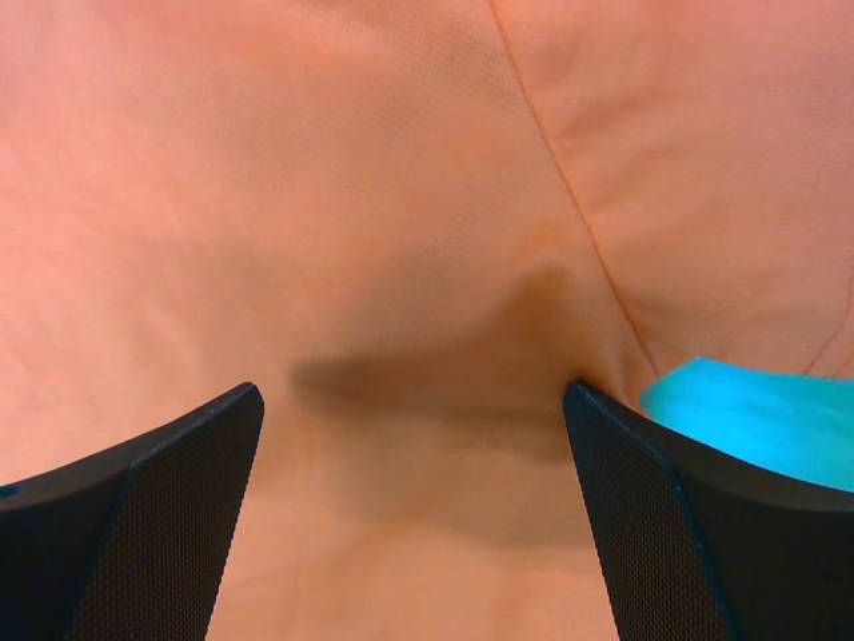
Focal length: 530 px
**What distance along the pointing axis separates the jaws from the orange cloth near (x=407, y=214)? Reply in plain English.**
3.5 cm.

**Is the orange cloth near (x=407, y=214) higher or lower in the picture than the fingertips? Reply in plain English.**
In the picture, the orange cloth near (x=407, y=214) appears higher than the fingertips.

